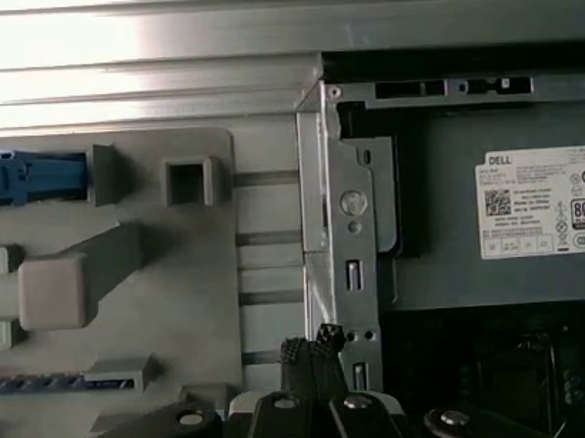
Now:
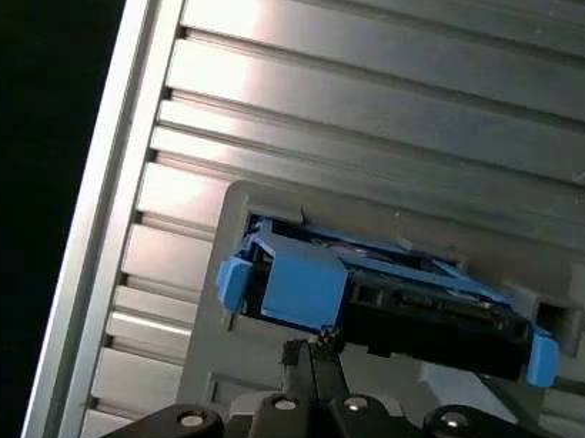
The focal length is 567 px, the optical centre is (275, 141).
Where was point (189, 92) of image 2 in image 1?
out of view
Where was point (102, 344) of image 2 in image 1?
out of view
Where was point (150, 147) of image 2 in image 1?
out of view
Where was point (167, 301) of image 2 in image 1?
out of view
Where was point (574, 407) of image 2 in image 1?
[270, 256]
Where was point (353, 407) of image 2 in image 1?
on the gripper
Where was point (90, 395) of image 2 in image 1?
out of view
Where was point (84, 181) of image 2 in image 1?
out of view
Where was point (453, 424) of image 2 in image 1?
on the gripper
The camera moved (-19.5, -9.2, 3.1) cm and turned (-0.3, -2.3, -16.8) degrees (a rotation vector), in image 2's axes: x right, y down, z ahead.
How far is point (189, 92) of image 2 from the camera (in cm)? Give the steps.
Same point in image 1: out of view, so can't triangulate
Depth ≈ 35.6 cm
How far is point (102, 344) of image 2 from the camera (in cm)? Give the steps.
Same point in image 1: out of view, so can't triangulate
Depth ≈ 35.0 cm
